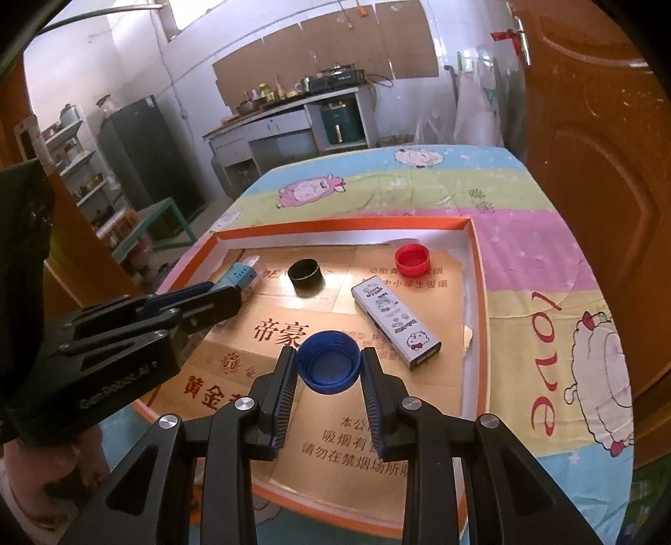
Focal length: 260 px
Measure how far the spot at pixel <366, 138> and the spot at pixel <438, 336> are from each other.
Options: 0.7 m | 1.5 m
1.5 m

which of the spot at pixel <157, 243> and the spot at pixel <366, 138> does the camera see from farther away
Options: the spot at pixel <366, 138> | the spot at pixel <157, 243>
the spot at pixel <157, 243>

Tell me the distance from the camera to the spot at pixel <148, 110>.
Options: 1.6 m | 2.8 m
1.6 m

camera distance: the spot at pixel <438, 336> less than the spot at pixel <278, 421>?
Options: Yes | No
No

Which is further into the scene, the spot at pixel <363, 74> or the spot at pixel <526, 170>?
Options: the spot at pixel <363, 74> | the spot at pixel <526, 170>
the spot at pixel <363, 74>

Distance between the spot at pixel <363, 74> and the spot at pixel <526, 170> please
Options: 2.9 m | 1.5 m
1.5 m

